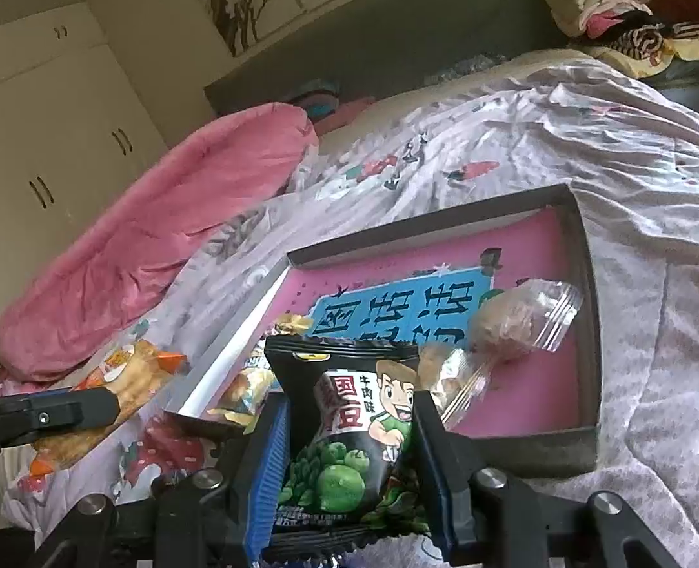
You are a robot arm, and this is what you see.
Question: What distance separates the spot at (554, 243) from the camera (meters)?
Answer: That's 0.265 meters.

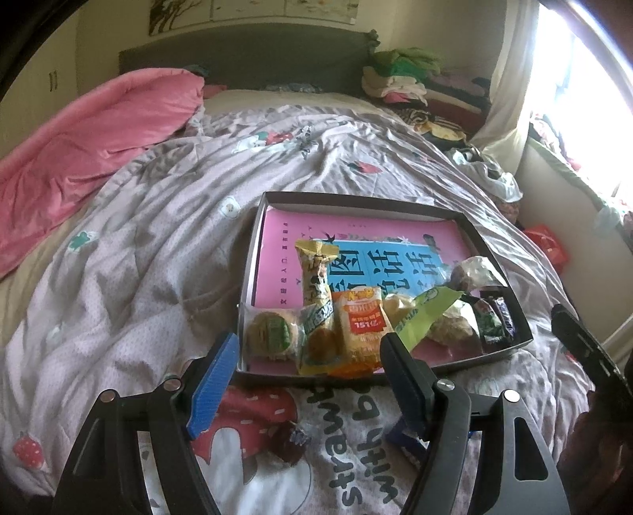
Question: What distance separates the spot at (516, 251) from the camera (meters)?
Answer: That's 0.316 meters.

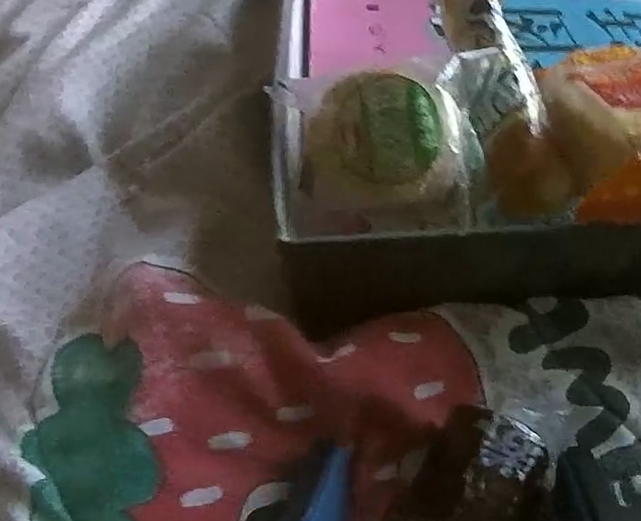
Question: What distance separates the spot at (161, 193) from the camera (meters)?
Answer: That's 0.173 meters.

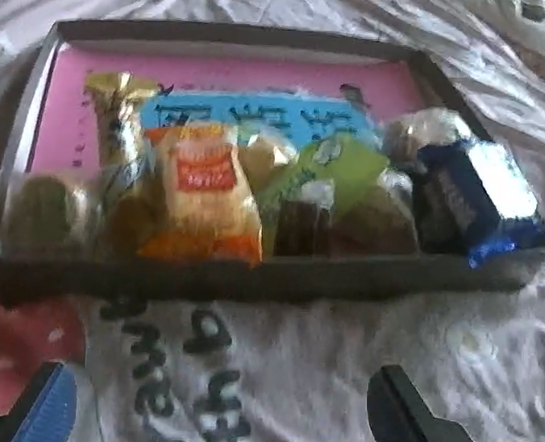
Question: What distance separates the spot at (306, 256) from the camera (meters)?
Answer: That's 0.217 meters.

